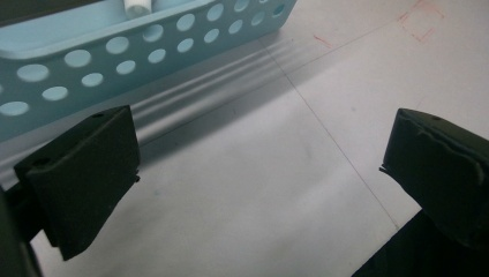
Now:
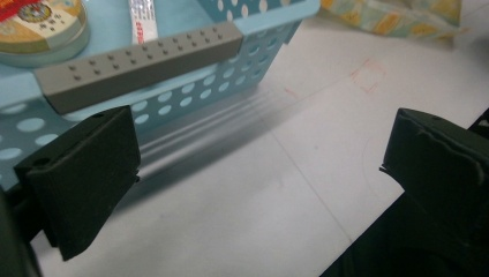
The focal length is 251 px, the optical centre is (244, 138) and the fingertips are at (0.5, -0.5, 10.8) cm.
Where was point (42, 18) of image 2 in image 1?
out of view
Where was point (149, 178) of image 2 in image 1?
[144, 143]
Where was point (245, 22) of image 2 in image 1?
out of view
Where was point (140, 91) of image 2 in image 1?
[113, 20]
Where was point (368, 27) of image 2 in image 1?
out of view
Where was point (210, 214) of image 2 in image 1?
[218, 191]
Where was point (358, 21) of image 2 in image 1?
out of view
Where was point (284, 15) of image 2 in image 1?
out of view
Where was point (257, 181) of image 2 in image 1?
[278, 151]
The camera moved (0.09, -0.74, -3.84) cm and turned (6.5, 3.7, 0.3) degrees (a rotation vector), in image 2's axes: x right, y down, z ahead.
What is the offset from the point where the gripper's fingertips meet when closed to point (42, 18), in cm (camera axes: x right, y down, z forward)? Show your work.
In image 1: out of view, so can't triangulate
Depth by eye ≈ 16.3 cm
Right of the camera = (x - centre x) · depth / focal length = (42 - 244) · 16.3 / 251 = -13.1 cm
Down from the camera = (y - centre y) · depth / focal length = (18 - 138) · 16.3 / 251 = -7.8 cm
From the fingertips = (right, down, depth) - fingertips = (-13.1, -7.8, 16.3) - (0.5, -0.5, 10.8) = (-13.6, -7.3, 5.5) cm
Would the fingertips close on that exact spot? no
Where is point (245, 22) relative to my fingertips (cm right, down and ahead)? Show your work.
In image 1: out of view, so can't triangulate
Depth by eye ≈ 12.1 cm
Right of the camera = (x - centre x) · depth / focal length = (245 - 244) · 12.1 / 251 = 0.0 cm
Down from the camera = (y - centre y) · depth / focal length = (22 - 138) · 12.1 / 251 = -5.6 cm
From the fingertips = (right, down, depth) - fingertips = (0.0, -5.6, 12.1) - (0.5, -0.5, 10.8) = (-0.5, -5.1, 1.3) cm
Would the fingertips close on that exact spot? no
